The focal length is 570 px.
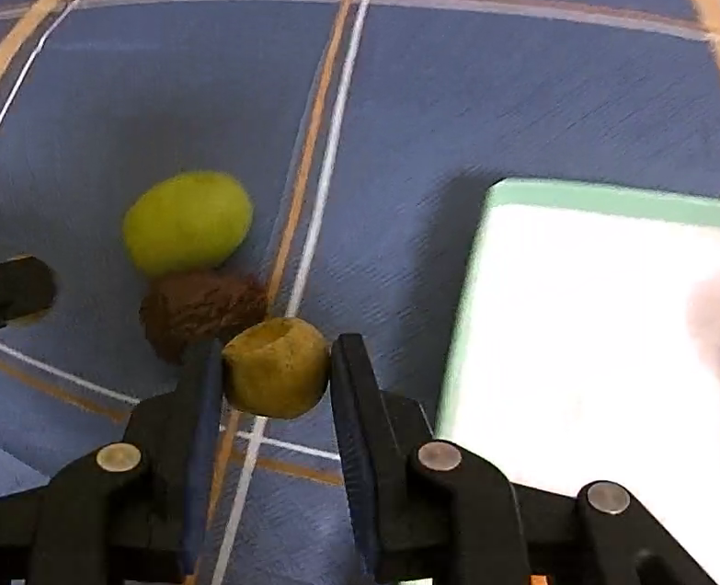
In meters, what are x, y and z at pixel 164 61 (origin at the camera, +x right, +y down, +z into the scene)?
(-0.103, -0.122, 0.268)

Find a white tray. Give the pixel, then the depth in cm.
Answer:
(641, 246), 19.9 cm

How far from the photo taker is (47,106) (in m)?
0.266

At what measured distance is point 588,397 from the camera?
183 mm

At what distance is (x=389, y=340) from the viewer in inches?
7.91

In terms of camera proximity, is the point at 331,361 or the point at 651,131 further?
the point at 651,131

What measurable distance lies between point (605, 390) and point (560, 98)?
12.8 centimetres

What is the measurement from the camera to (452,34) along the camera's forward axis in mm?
253

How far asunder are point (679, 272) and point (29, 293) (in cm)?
23.2

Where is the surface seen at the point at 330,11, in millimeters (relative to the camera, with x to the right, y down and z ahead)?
(-12, -146, 269)

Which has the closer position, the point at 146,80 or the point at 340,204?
the point at 340,204

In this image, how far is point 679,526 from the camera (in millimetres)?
161

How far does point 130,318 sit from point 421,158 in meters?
0.136

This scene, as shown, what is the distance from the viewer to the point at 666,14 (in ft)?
0.813

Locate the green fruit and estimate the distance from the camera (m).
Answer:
[188, 221], 0.194 m

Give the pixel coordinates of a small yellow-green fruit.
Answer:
(278,368)

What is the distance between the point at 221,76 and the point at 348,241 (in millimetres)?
114

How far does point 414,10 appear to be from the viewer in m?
0.263

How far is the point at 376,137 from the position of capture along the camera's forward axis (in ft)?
0.764

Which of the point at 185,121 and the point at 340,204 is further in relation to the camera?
the point at 185,121
